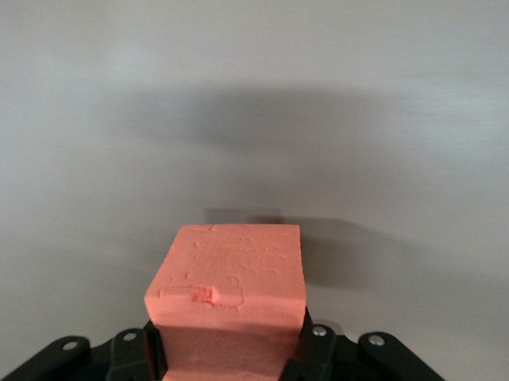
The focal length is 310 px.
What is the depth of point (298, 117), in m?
0.175
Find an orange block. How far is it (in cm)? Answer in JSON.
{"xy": [225, 297], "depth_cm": 11.6}
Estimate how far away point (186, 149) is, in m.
0.201
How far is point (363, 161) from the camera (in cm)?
17.0
